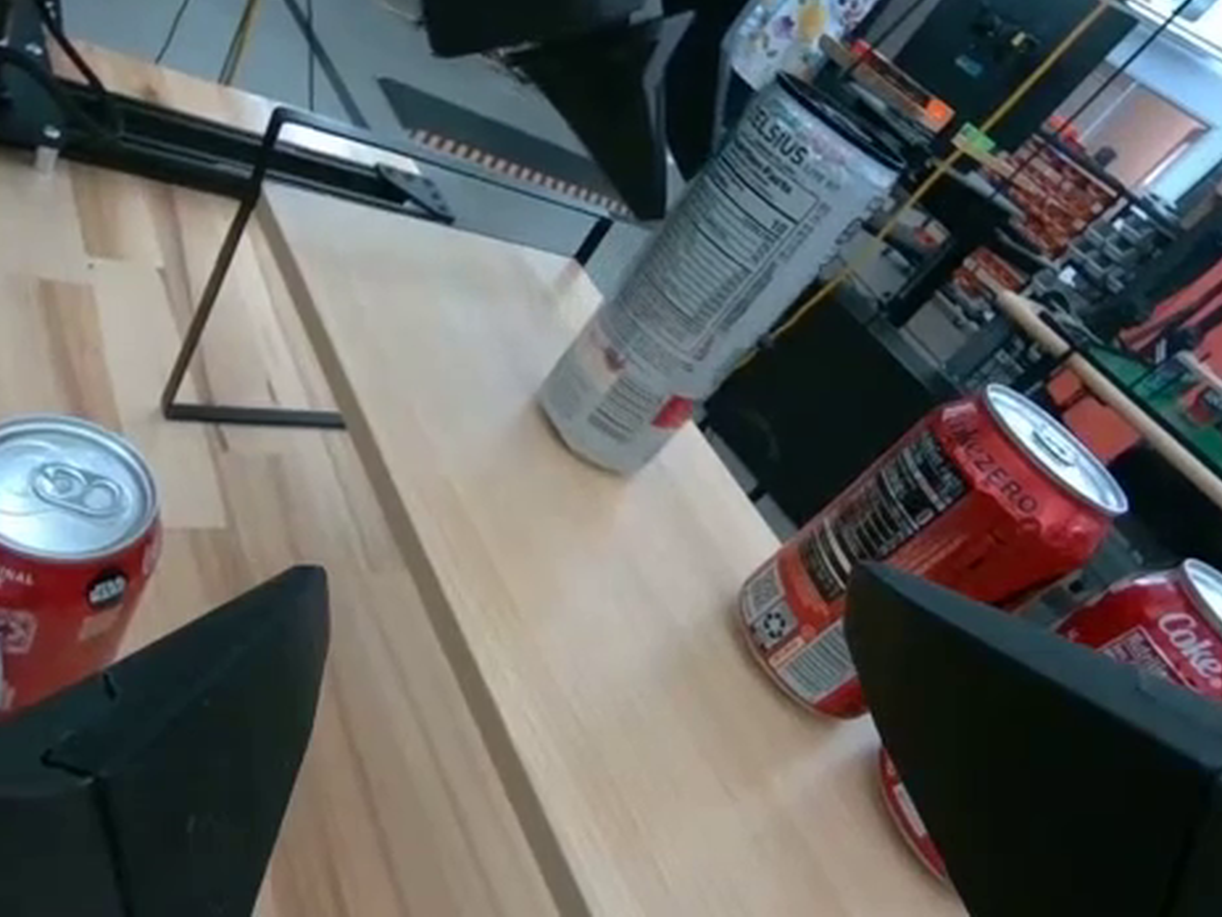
- If the camera image is displayed rotated a half-turn, which side, right or left, would the Coke can at pixel [1175, 623] be on relative to the red can at pixel [40, 509]?
A: left B: right
- A
- To guard the Coke can at pixel [1175, 623] against a sideways collision with the red can at pixel [40, 509], on which side of the Coke can at pixel [1175, 623] should a bumper go, right or left?
A: left B: right
- A
- A curtain is raised over the photo from its bottom edge. Which of the tall silver can at pixel [801, 175] or the Coke can at pixel [1175, 623] gets covered first?
A: the tall silver can B: the Coke can
- B
